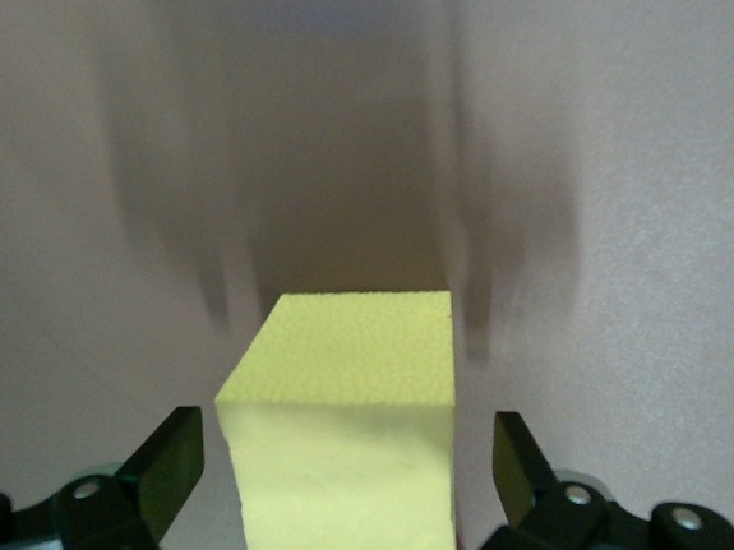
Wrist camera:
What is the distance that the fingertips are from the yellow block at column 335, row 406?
approx. 2.3 inches
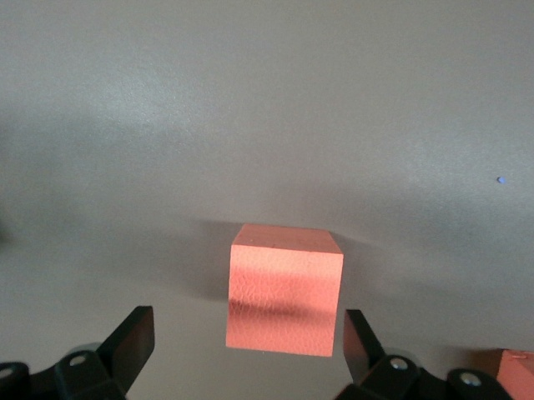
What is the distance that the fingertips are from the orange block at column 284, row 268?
approx. 1.3 inches
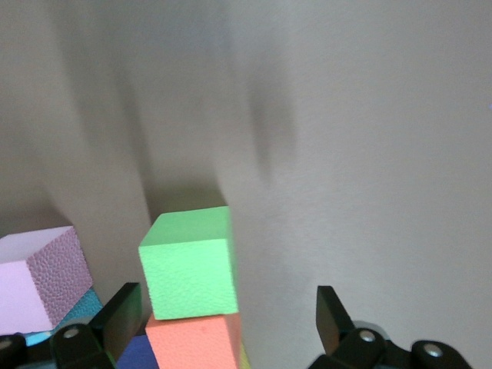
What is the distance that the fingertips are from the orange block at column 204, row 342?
approx. 3.1 inches
